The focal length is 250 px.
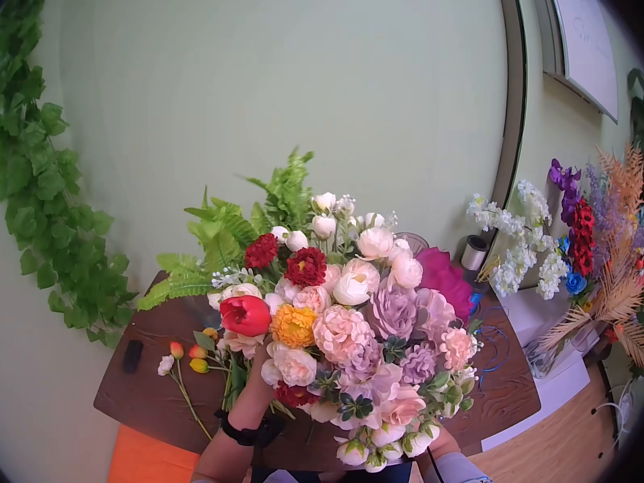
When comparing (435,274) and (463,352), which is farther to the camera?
(435,274)

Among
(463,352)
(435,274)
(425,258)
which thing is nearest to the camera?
(463,352)

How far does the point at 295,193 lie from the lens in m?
0.327

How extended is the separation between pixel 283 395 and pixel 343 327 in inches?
3.58

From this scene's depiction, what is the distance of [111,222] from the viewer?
20.09 inches

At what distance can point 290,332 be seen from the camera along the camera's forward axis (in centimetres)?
19.2

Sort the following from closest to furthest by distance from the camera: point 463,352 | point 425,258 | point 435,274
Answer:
point 463,352 → point 435,274 → point 425,258

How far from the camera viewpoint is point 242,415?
0.281 meters

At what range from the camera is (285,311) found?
197 millimetres

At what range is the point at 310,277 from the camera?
211 mm

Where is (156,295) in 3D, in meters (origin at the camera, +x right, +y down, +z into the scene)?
(-0.191, 0.064, 0.236)

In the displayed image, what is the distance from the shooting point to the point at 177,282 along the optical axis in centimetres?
25.2

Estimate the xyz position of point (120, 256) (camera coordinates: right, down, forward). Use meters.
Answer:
(-0.646, 0.051, 0.601)

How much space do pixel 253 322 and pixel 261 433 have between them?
283 mm

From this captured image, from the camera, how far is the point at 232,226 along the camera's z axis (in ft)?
0.796

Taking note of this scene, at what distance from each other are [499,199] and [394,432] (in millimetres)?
725

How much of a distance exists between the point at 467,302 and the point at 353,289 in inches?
5.26

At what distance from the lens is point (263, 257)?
0.239 meters

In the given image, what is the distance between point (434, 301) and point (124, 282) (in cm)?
96.0

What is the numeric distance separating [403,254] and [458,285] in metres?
0.074

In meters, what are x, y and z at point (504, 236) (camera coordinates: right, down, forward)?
(0.646, -0.016, 0.694)

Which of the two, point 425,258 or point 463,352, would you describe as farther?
point 425,258
